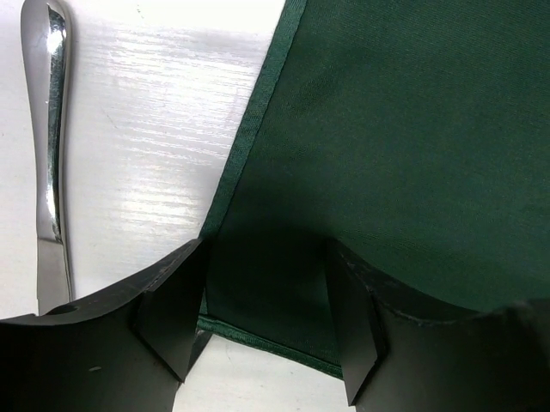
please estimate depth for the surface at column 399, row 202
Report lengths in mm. 139
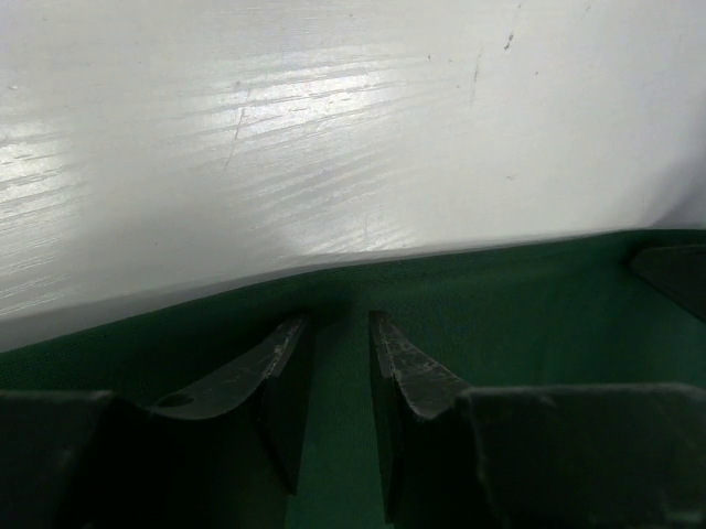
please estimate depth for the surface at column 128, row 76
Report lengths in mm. 107
